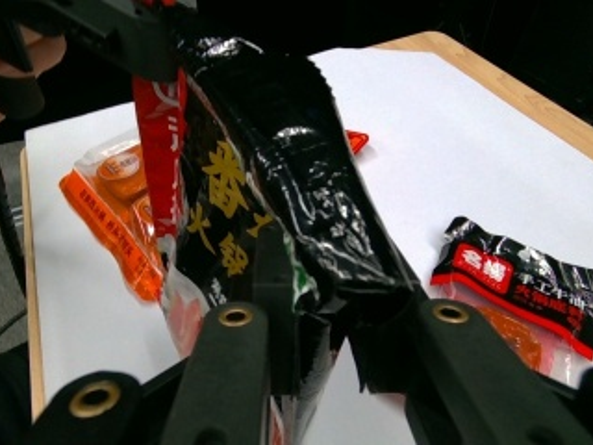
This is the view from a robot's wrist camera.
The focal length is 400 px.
Judging from the image, how far is the surface at (214,290) from the surface at (540,30) (cm)?
Answer:
Best guess: 164.4cm.
Please tell me the depth of the surface at (582,175) as seen from the camera. Give it in cm.
Answer:
Depth: 38.6cm.
Is the gap between the camera and the surface at (462,319) smaller than 3cm?
Answer:
nope
Tell me the distance between the camera and the surface at (284,360). Give it in cm.
Answer:
The depth is 7.5cm.
Please tell me the depth of the surface at (540,30) as seen from the camera. Give it in cm.
Answer:
About 137.9cm.
Given the surface at (562,63) and the surface at (273,277), return the one closer to the camera.
Answer:
The surface at (273,277) is in front.
Please report the distance between the lens and the surface at (214,290). Give it in cm.
Answer:
Looks like 14.3cm.
